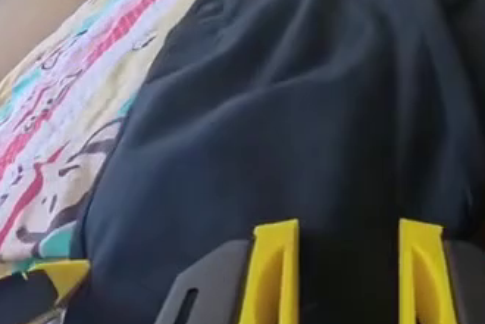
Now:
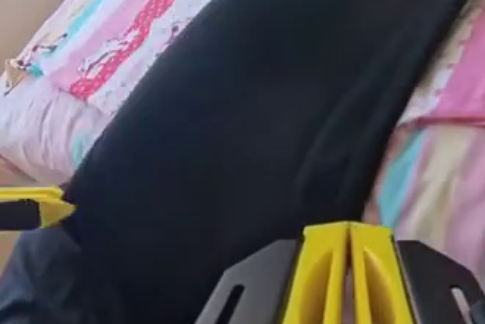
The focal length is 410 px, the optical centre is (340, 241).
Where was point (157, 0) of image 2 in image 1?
[15, 144]
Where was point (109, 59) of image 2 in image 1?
out of view
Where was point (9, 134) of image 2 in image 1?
out of view
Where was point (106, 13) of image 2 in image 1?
out of view
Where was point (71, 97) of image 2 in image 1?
out of view
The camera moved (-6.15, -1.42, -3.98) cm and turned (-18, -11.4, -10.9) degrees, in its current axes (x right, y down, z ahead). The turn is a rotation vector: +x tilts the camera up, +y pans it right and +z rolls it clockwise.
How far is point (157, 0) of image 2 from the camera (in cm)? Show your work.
Match in image 1: (15, 144)
Lens distortion: too large to triangulate
Depth by eye ≈ 55.1 cm
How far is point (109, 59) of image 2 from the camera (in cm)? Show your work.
Match in image 1: out of view, so can't triangulate
Depth by eye ≈ 51.6 cm
